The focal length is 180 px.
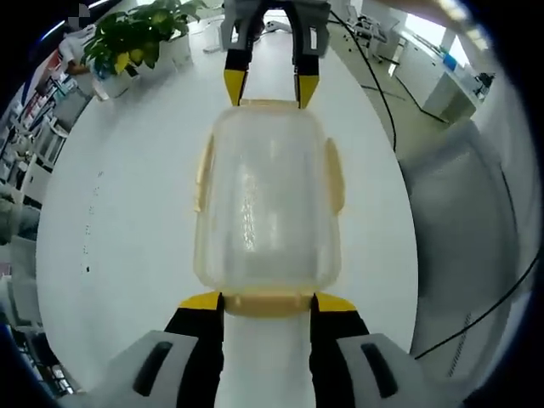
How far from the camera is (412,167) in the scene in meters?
0.23

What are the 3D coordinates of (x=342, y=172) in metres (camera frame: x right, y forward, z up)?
(0.107, 0.245, 0.054)

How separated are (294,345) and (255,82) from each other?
0.48 m

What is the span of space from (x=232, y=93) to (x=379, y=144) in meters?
0.26

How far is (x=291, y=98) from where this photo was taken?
0.983 ft

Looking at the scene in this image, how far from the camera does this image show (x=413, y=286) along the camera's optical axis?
187mm

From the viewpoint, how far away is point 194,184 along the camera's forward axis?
24.7cm

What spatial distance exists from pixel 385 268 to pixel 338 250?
0.08 meters

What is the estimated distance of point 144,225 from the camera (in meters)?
0.23

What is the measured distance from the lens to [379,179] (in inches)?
9.46

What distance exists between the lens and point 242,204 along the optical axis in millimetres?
185

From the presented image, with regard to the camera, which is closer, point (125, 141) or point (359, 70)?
point (125, 141)

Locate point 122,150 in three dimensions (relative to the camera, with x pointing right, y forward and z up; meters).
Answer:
(-0.331, 0.286, 0.132)

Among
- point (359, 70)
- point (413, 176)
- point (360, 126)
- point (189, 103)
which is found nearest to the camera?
point (413, 176)

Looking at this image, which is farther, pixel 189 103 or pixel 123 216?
pixel 189 103

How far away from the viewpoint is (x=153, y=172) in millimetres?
259

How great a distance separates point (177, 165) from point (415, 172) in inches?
15.74

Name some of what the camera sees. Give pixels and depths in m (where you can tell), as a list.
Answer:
- grey chair (463, 212)
- clear plastic container (268, 195)
- potted plant (128, 38)
- side latch (204, 174)
- round white table (119, 221): 0.235 m
- black cable (374, 81)
